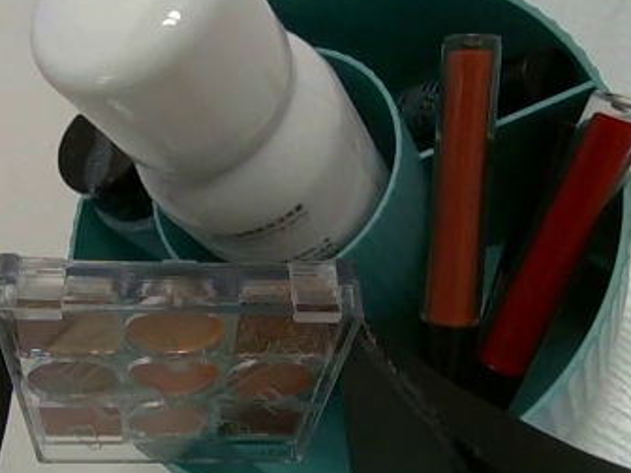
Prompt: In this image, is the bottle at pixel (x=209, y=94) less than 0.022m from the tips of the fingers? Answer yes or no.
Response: No.

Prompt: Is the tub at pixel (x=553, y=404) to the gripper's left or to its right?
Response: Right.

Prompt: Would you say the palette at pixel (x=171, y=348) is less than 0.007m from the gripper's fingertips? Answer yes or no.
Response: No.

